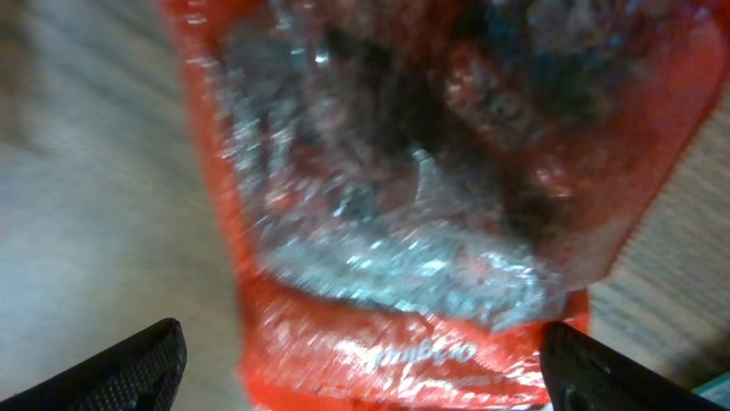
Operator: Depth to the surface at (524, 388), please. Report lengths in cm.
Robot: 13.0
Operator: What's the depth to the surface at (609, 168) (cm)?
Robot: 9.3
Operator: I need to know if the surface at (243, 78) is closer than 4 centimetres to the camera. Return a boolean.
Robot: False
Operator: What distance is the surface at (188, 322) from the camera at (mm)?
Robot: 143
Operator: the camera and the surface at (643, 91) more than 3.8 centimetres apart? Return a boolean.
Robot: True
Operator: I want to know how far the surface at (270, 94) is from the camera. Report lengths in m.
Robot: 0.097
